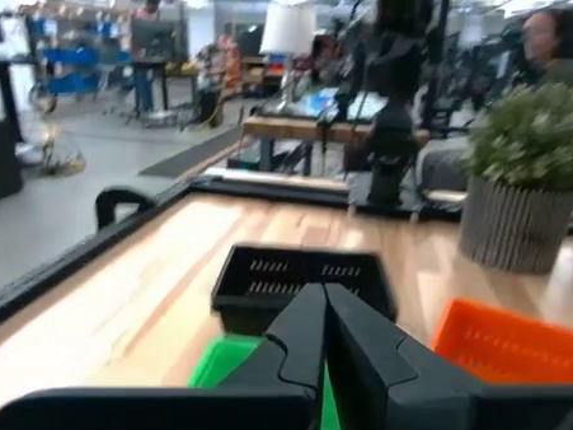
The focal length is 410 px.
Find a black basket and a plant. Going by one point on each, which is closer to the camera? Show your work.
Black basket: pixel (267, 274), depth ~ 43.1 cm
Plant: pixel (540, 135), depth ~ 48.5 cm
Compare the depths: 43.1 < 48.5
Closer to the camera: black basket
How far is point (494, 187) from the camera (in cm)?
51.9
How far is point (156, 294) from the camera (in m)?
0.459
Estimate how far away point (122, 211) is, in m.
0.667
